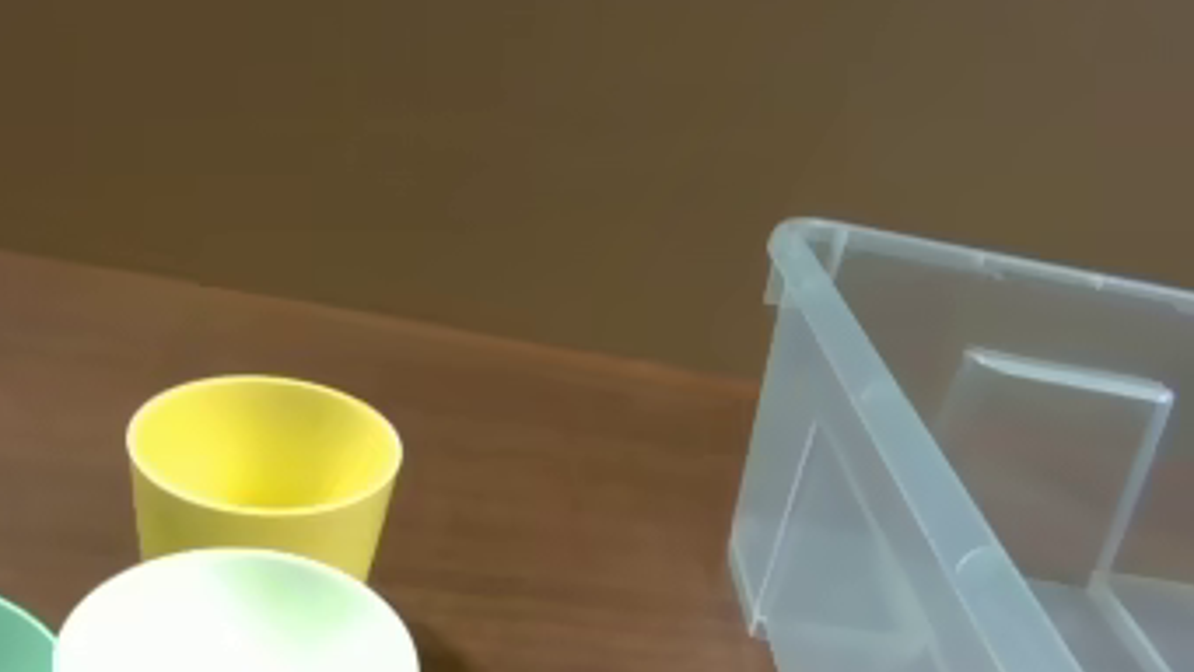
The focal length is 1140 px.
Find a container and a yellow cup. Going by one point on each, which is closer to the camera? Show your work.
Container: at (1185, 572), depth ≈ 50.6 cm
Yellow cup: at (267, 453), depth ≈ 35.9 cm
Depths: 35.9 < 50.6
Closer to the camera: yellow cup
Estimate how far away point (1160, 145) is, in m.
0.575
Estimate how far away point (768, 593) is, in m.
0.417
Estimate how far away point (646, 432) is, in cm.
55.9
